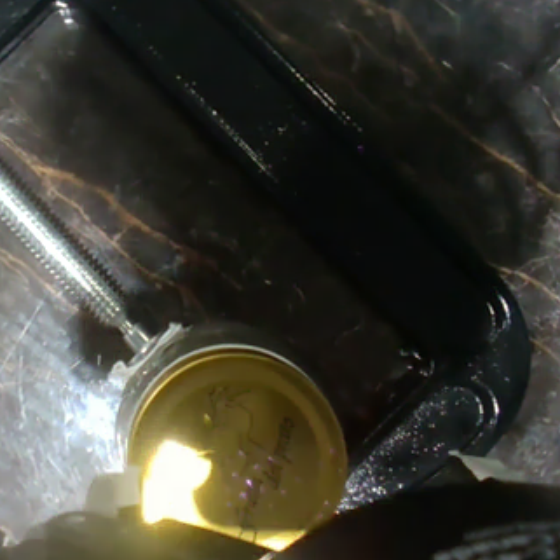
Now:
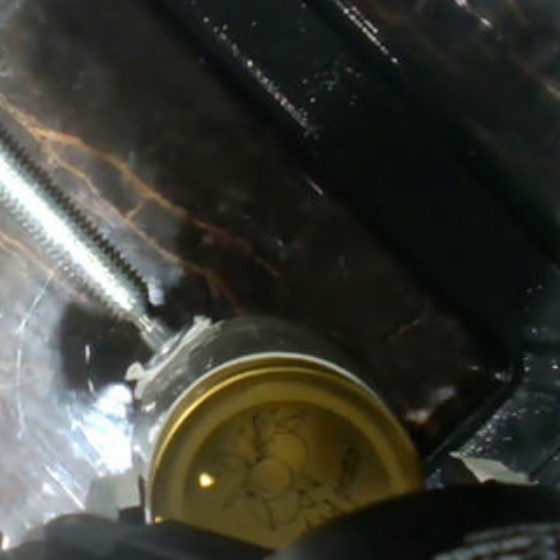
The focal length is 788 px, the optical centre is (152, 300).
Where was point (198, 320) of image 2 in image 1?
[172, 325]
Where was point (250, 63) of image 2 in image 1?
[214, 113]
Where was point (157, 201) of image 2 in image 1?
[139, 226]
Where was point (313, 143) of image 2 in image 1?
[266, 179]
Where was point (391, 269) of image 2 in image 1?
[335, 284]
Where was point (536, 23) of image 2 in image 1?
[452, 80]
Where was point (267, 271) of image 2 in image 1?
[232, 285]
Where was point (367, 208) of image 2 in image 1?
[313, 232]
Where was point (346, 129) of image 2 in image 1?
[295, 167]
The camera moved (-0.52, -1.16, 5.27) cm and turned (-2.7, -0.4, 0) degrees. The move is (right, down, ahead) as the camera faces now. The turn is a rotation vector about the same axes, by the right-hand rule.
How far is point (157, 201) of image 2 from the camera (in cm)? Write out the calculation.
Match in image 1: (139, 226)
Lens distortion: small
With the camera's turn undone = (139, 226) rotated by (2.7, 0.4, 0) degrees = (144, 188)
Shift in x = 144 - 157 = -13 px
Pixels from centre = 144 - 152 = -8 px
Depth = (focal length * move right - pixels from centre * move ahead) / shift = (788 * (-0.52) - (-8) * 5.27) / (-13) = (-409.76 - (-42.16)) / (-13) = -367.6 / (-13) = 28.3 cm
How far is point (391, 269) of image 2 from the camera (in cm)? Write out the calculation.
Match in image 1: (335, 284)
Lens distortion: small
With the camera's turn undone = (335, 284) rotated by (2.7, 0.4, 0) degrees = (341, 247)
Shift in x = 341 - 391 = -50 px
Pixels from centre = 341 - 152 = 189 px
Depth = (focal length * move right - pixels from centre * move ahead) / shift = (788 * (-0.52) - 189 * 5.27) / (-50) = (-409.76 - 996.03) / (-50) = -1405.79 / (-50) = 28.1 cm
